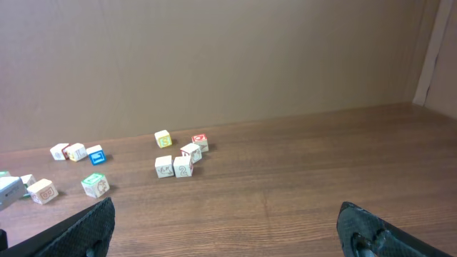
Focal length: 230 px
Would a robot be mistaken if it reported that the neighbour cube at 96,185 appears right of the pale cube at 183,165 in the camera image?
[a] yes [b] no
a
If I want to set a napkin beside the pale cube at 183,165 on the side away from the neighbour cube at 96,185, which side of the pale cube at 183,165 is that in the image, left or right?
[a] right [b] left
a
